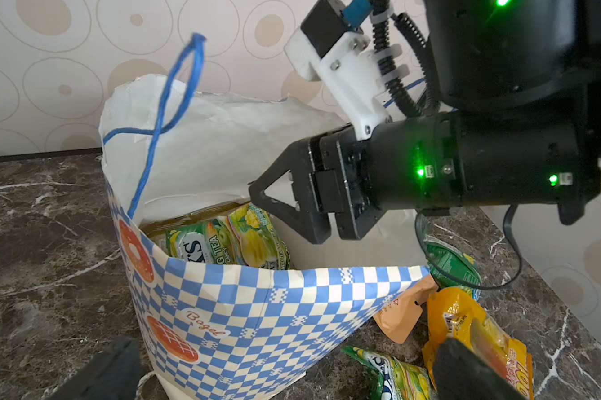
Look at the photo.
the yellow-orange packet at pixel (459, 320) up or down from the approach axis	down
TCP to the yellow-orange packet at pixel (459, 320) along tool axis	0.240 m
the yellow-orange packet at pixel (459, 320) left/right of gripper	right
